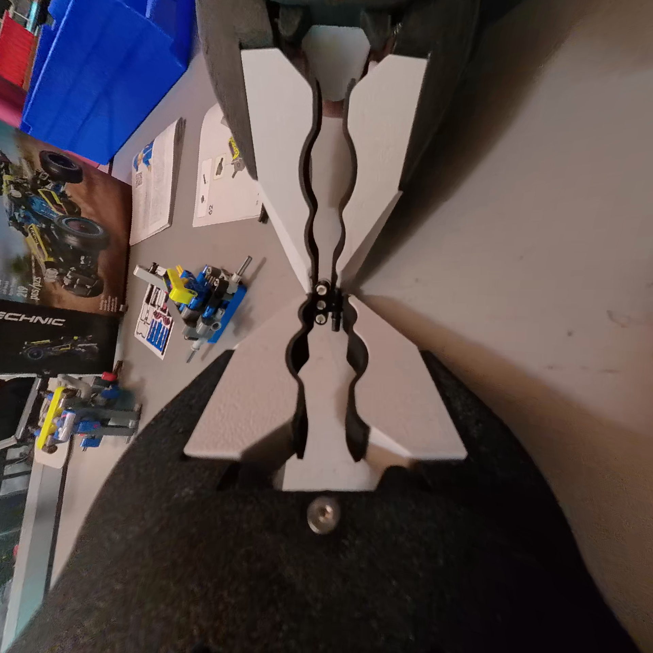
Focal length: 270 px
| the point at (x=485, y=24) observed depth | 137mm |
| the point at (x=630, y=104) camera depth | 102mm |
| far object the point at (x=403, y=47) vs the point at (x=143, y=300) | The point at (x=143, y=300) |
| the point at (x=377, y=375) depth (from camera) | 85mm |
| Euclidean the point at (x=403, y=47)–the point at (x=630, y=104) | 88mm |
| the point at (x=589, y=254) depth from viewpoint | 102mm |
